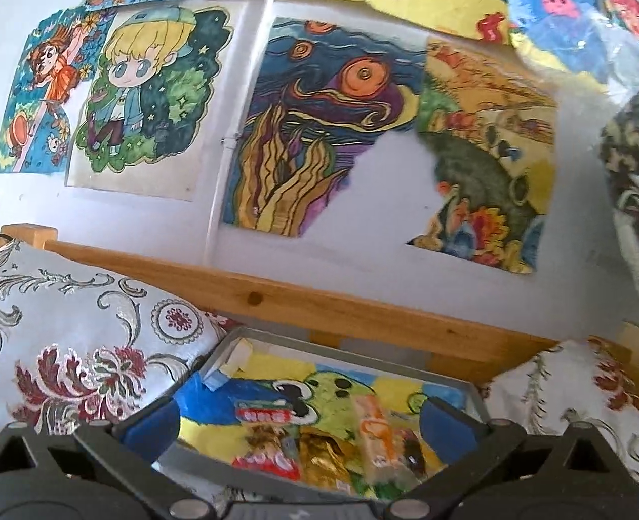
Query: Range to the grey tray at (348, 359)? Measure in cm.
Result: 52.1 cm
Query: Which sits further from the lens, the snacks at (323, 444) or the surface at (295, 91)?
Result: The surface at (295, 91)
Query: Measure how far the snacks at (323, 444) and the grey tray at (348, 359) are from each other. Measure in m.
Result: 0.184 m
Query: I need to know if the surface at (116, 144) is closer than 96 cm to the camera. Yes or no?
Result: Yes
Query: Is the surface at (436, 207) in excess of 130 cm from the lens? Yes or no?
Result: No
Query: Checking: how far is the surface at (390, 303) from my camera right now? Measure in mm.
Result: 534 mm
